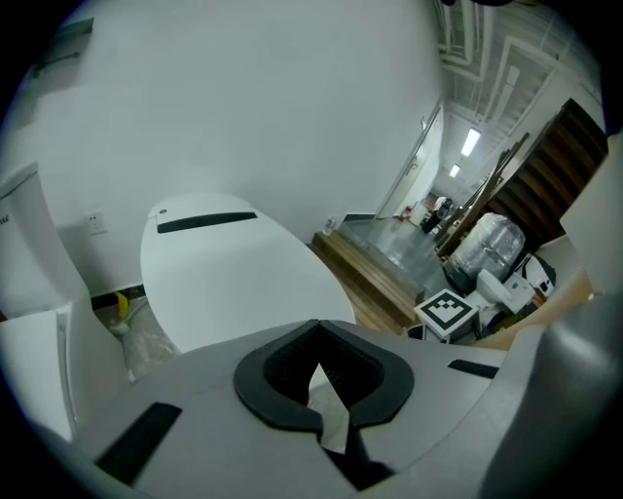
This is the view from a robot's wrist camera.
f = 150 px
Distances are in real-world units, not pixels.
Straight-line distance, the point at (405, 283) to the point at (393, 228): 1396 mm.
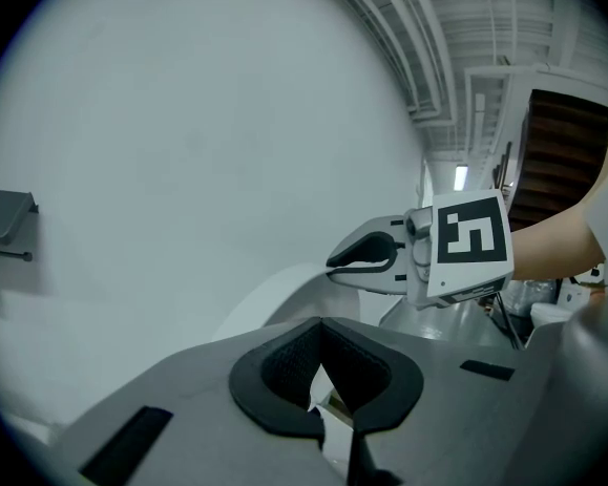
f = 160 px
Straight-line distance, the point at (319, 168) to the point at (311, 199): 121 mm.
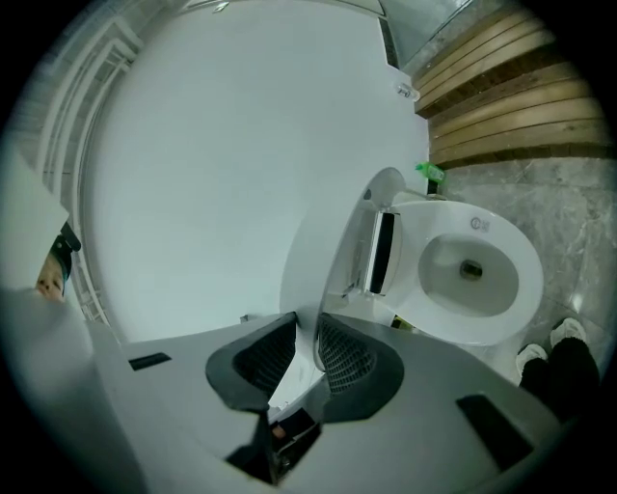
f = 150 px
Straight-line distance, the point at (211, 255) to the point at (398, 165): 1102 mm.
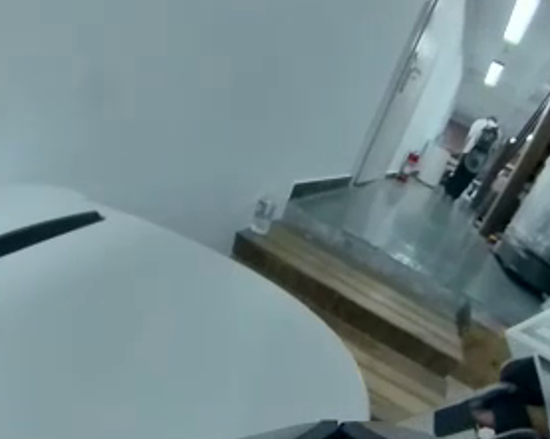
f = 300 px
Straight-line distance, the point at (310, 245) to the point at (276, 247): 198 mm.
